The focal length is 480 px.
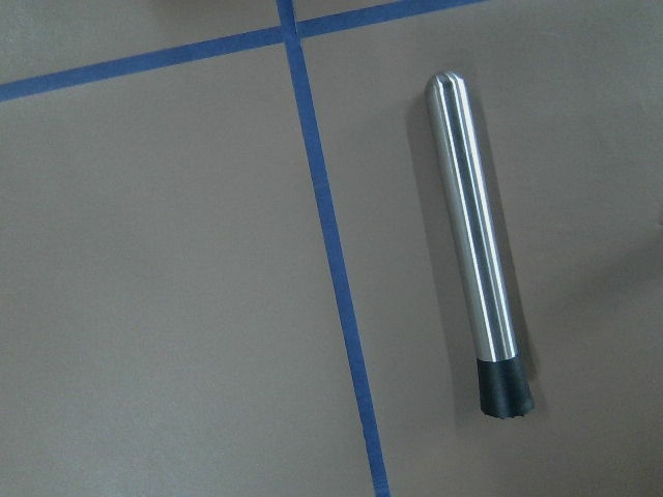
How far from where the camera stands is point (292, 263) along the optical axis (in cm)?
30.2

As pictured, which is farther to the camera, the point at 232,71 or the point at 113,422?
the point at 113,422

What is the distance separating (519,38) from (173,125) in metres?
0.215

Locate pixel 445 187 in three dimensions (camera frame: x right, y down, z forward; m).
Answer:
(0.068, -0.038, 0.287)

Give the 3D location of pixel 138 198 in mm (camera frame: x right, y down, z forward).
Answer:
(-119, -33, 297)

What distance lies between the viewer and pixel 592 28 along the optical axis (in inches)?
11.34

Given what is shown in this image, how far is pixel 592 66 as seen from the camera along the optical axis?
0.290 meters

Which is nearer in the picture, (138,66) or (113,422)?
(138,66)

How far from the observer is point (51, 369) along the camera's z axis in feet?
1.010

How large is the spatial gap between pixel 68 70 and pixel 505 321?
0.991 feet

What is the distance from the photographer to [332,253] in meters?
0.302

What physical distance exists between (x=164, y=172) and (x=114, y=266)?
67 millimetres

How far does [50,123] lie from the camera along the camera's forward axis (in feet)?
0.958

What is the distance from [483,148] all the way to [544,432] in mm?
188

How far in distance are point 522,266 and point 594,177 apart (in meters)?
0.070

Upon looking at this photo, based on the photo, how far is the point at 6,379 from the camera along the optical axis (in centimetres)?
30.8

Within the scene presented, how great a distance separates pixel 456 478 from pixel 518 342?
0.100m

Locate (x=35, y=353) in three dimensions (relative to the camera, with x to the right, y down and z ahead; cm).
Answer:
(-18.9, 6.5, 30.7)

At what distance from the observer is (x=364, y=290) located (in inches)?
11.97

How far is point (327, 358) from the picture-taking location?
0.309 metres
